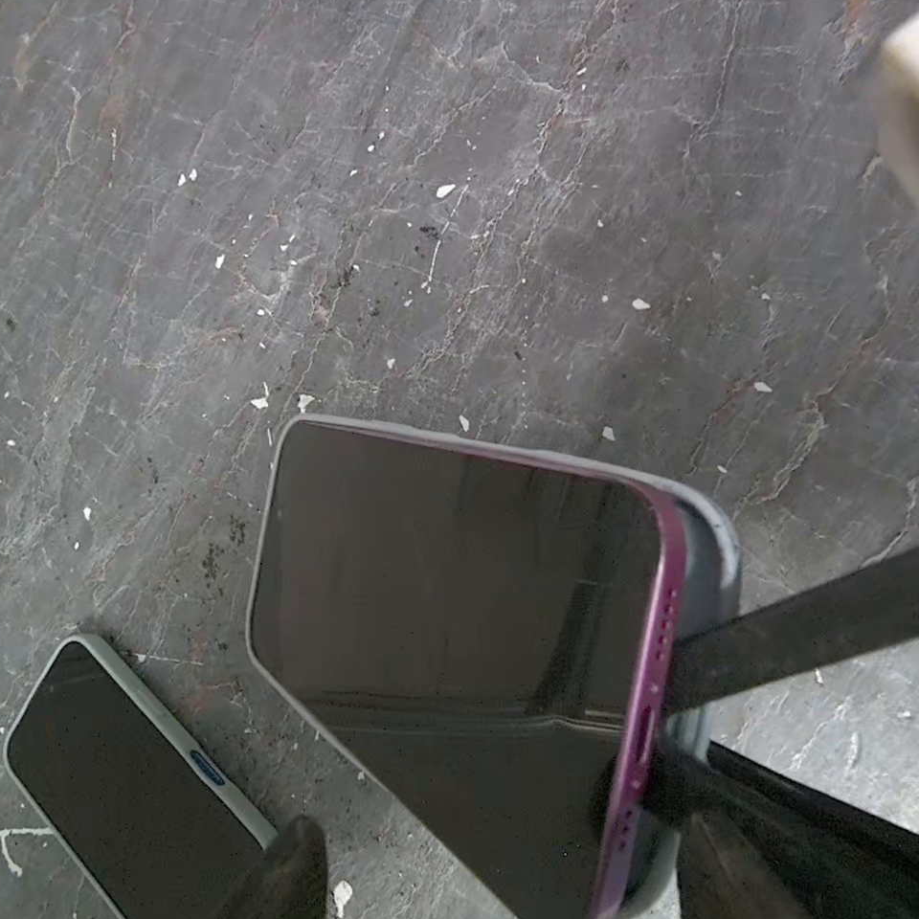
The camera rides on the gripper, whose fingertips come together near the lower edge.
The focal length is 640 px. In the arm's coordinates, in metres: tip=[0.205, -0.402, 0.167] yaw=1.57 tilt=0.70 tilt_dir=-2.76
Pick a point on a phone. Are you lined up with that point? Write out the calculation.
Phone: pixel (164, 832)
Going straight down, the gripper lands at: (525, 835)
Error right in the picture ≈ -0.199 m
Error up in the picture ≈ -0.050 m
Picture right, in the arm's axes = (cos(yaw), sin(yaw)) = (cos(1.57), sin(1.57)) = (0.001, 1.000)
Picture up, in the arm's axes = (-sin(yaw), cos(yaw)) = (-1.000, 0.001)
Move = error right · picture right + error up · picture up = -0.199 · (0.001, 1.000) + (-0.050) · (-1.000, 0.001) = (0.050, -0.199) m
New position = tip + move = (0.205, -0.402) + (0.050, -0.199) = (0.255, -0.601) m
Distance to move = √(0.050² + (-0.199)²) = 0.205 m
Lined up (within 0.02 m)? 0.205 ≥ 0.02, so no
